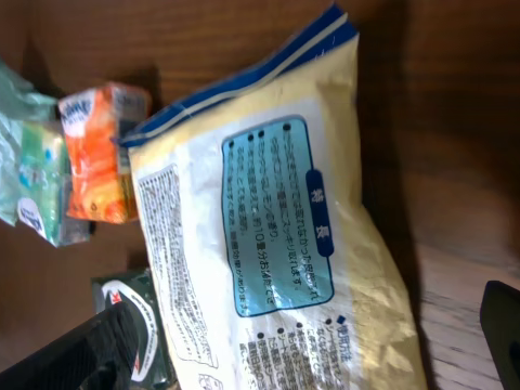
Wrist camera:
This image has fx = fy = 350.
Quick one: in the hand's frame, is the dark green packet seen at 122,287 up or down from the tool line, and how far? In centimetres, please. 5.1 down
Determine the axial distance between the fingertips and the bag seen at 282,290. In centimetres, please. 1.8
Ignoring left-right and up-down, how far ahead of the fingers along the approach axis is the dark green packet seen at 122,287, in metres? 0.076
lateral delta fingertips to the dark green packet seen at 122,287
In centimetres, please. 9.3 left
